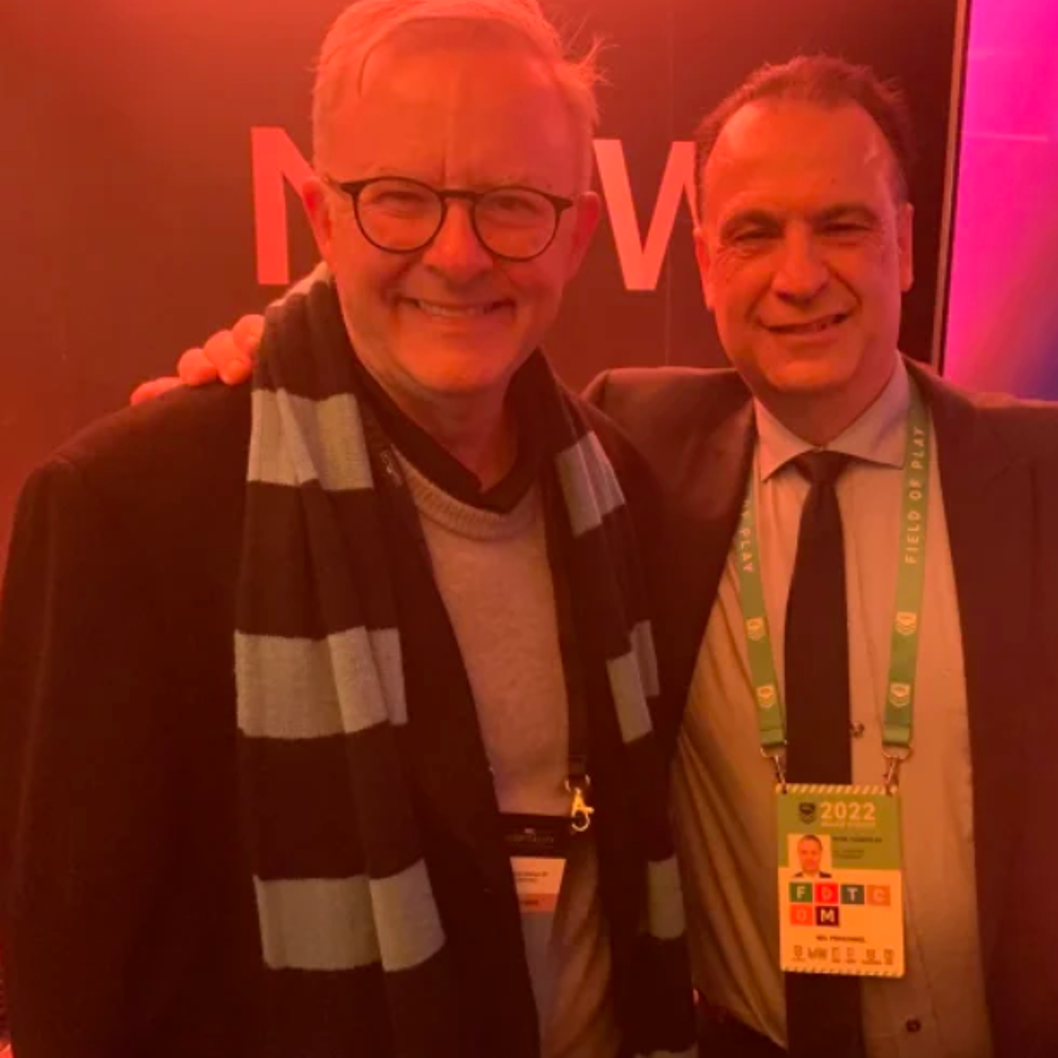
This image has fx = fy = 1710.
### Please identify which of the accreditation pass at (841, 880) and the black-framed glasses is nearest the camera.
The black-framed glasses.

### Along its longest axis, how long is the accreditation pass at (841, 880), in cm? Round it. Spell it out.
Thirteen centimetres.

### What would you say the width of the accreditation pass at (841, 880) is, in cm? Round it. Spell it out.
Nine centimetres.

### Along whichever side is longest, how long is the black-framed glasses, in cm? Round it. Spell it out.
Fourteen centimetres.

